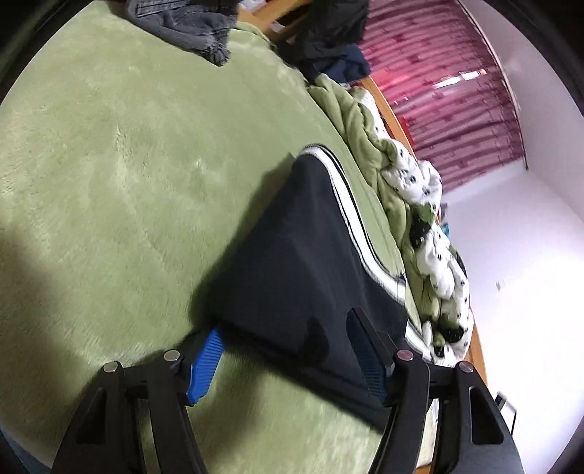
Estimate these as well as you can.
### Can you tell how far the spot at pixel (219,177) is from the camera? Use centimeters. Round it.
13cm

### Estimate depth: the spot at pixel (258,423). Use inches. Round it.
4in

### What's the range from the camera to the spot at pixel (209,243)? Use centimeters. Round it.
11cm

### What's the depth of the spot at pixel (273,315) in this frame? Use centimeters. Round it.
11cm

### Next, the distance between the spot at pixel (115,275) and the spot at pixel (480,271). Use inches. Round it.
92in

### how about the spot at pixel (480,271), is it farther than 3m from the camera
no

